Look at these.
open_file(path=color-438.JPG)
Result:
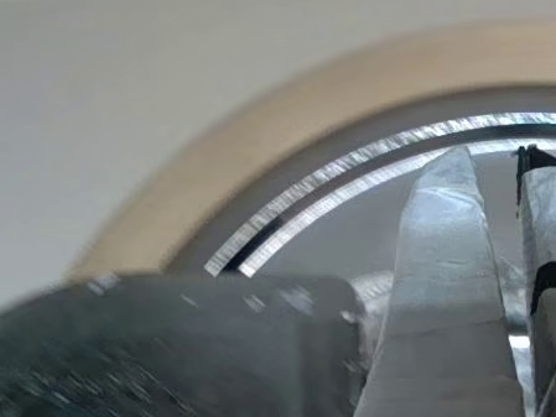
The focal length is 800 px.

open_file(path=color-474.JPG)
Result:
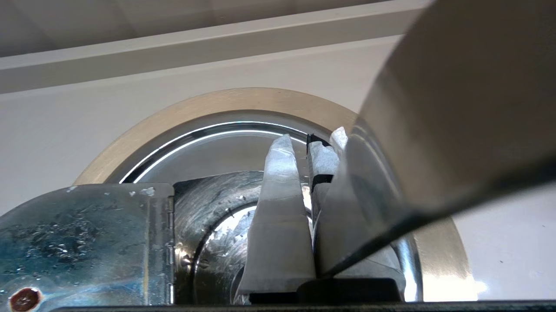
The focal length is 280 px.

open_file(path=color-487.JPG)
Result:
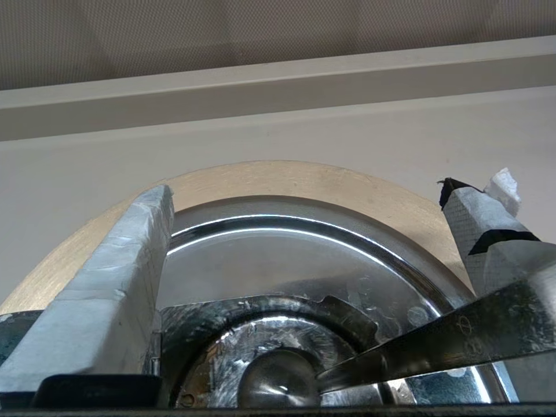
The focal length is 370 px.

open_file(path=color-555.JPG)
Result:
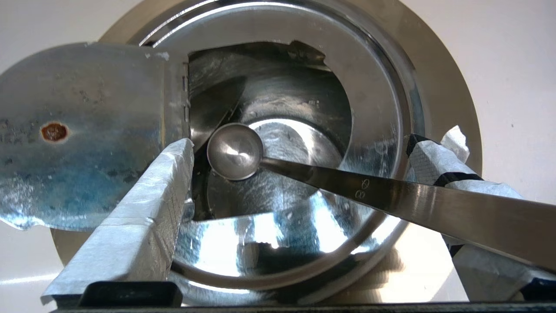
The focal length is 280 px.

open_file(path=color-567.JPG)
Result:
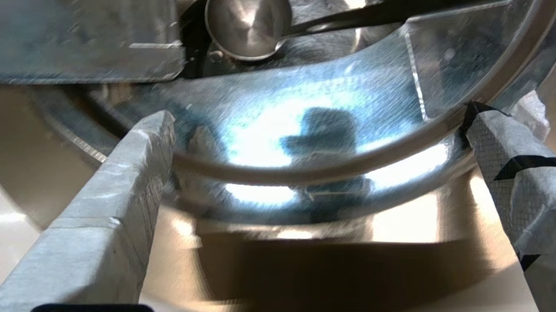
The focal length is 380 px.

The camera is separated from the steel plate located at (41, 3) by 135 mm.
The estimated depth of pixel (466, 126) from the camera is 117 mm.
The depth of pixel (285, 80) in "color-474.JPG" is 252 mm.
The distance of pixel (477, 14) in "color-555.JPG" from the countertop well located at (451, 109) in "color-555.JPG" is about 80 mm.
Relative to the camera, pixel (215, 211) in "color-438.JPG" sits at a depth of 227 mm.
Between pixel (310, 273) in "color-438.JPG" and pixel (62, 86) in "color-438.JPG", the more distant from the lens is pixel (62, 86) in "color-438.JPG".
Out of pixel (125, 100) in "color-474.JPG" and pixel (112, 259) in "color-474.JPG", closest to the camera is pixel (112, 259) in "color-474.JPG".
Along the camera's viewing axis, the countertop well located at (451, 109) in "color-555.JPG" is 179 mm out.
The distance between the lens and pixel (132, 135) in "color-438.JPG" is 256 mm.
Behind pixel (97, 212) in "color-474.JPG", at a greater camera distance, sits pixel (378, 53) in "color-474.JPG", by 86 mm.
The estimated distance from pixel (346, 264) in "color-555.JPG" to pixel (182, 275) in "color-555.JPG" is 96 mm.
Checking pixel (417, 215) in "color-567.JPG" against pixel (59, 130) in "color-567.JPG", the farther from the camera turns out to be pixel (59, 130) in "color-567.JPG".
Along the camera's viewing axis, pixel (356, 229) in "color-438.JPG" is 223 mm out.
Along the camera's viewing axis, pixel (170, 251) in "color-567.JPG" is 137 mm out.
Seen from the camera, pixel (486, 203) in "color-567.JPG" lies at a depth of 127 mm.
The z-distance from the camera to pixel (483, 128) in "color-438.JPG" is 225 mm.
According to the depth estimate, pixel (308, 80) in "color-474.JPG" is 251 mm from the camera.
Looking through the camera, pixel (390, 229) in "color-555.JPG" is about 161 mm away.
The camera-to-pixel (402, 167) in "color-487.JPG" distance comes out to 219 mm.
